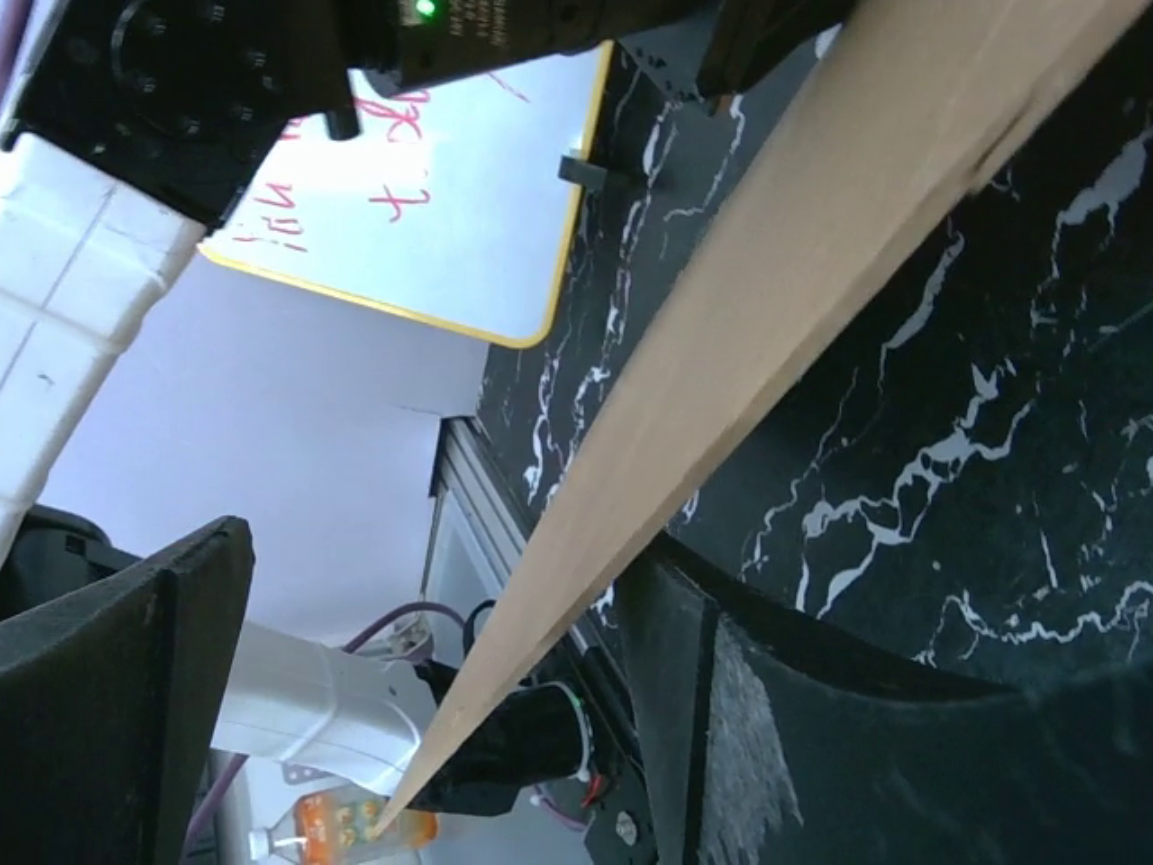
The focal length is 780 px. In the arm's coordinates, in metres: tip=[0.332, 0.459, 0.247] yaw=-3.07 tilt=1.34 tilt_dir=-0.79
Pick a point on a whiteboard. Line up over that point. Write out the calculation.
Whiteboard: at (478, 199)
Spot straight below the gripper: (1141, 485)
Error right in the picture ≈ -0.319 m
Error up in the picture ≈ 0.156 m
Picture right, in the arm's axes = (cos(yaw), sin(yaw)) = (cos(-3.07), sin(-3.07)) = (-0.997, -0.072)
Picture up, in the arm's axes = (-sin(yaw), cos(yaw)) = (0.072, -0.997)
Move = error right * picture right + error up * picture up = -0.319 * (-0.997, -0.072) + 0.156 * (0.072, -0.997) = (0.329, -0.133) m
Goal = tip + move = (0.332, 0.459) + (0.329, -0.133) = (0.661, 0.326) m
Distance to move = sqrt(0.329^2 + (-0.133)^2) = 0.355 m
Lined up to begin with (within 0.02 m)? 0.355 >= 0.02, so no
